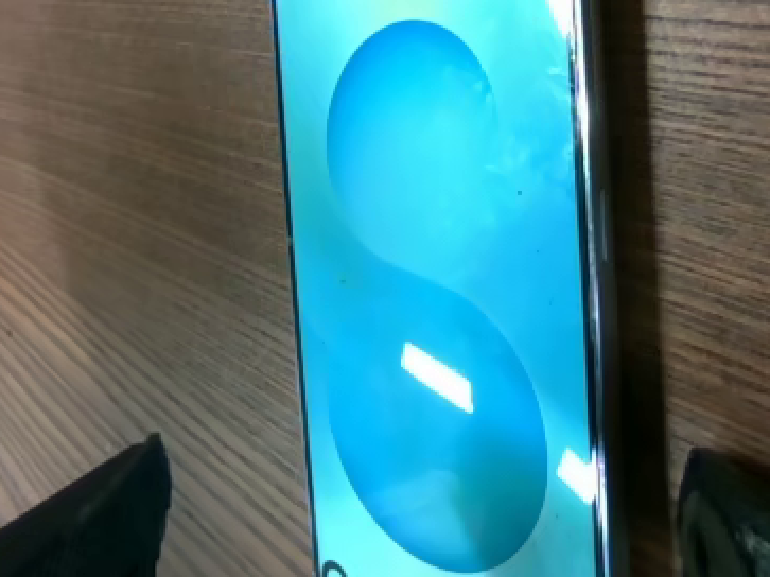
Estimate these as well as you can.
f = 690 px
How far left or right should I steer the arm to line up with the phone at (442, 124) in cm?

0.3 cm to the right

How much further along its pointing direction must the tool tip go to reach the level of the phone at (442, 124) in cm?

~3.5 cm

Give the vertical distance between the gripper's pointing direction and the phone at (442, 124) in the hand-mounted camera view. Answer in cm.

4.0 cm up

